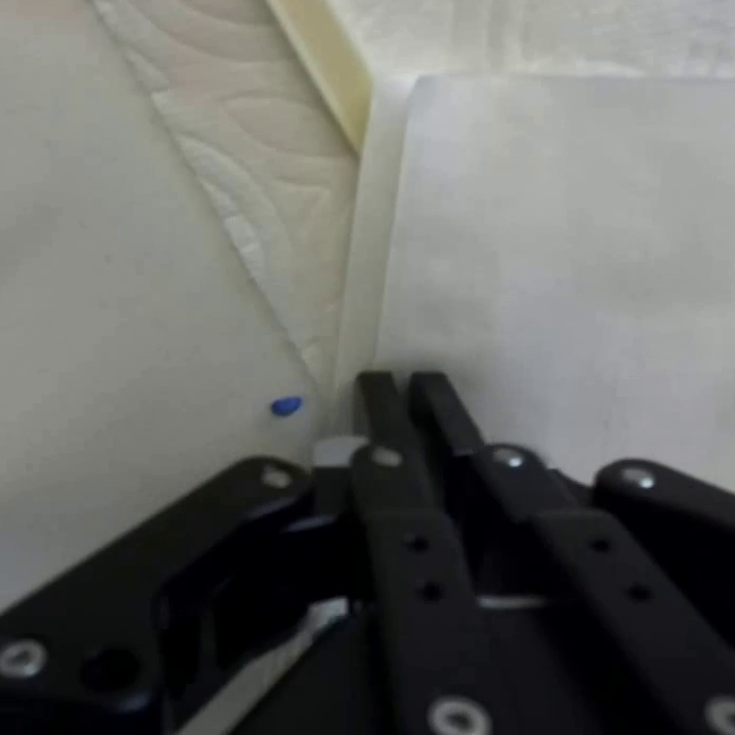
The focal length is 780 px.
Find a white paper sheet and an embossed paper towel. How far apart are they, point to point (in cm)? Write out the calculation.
White paper sheet: at (663, 276), depth ≈ 16.3 cm
Embossed paper towel: at (185, 15), depth ≈ 13.9 cm
Gap across the image ≈ 10.7 cm
Depth gap = 16.3 − 13.9 = 2.4 cm
Distance = √(gap across the image² + depth gap²) = √(10.7² + 2.4²) = 11.0 cm
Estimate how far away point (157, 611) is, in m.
0.096
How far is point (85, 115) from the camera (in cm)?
14.6
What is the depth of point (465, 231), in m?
0.158
